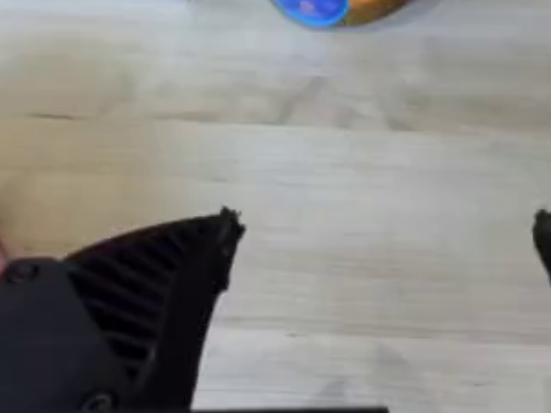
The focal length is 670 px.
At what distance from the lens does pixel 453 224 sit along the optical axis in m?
0.365

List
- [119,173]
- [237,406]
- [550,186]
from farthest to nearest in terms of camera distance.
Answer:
[119,173] → [550,186] → [237,406]

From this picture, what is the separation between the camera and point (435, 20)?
461mm

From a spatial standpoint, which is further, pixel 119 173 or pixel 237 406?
pixel 119 173

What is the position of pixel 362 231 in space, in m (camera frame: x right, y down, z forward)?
(0.049, 0.014, 0.370)

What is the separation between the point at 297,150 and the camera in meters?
0.407

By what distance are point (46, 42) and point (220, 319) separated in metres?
0.252

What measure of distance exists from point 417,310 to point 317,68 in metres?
0.185

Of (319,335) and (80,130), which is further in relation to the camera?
(80,130)

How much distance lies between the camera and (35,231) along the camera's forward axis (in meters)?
0.396

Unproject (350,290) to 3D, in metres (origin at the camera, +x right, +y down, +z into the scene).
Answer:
(0.040, 0.044, 0.352)

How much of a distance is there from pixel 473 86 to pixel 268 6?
0.164m

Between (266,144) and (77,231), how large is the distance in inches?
4.58

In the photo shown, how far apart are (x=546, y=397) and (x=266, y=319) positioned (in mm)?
143

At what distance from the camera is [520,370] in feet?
1.040

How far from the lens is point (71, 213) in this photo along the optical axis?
40.0 cm

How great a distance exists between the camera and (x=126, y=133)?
1.405 feet

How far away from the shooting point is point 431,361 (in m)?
0.326

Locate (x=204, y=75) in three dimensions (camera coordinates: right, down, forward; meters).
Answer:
(-0.046, -0.087, 0.449)

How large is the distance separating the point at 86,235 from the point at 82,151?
0.200ft

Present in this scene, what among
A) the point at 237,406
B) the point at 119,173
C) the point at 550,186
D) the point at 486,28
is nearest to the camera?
the point at 237,406

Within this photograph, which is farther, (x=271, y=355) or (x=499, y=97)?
(x=499, y=97)

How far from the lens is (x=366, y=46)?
452 mm
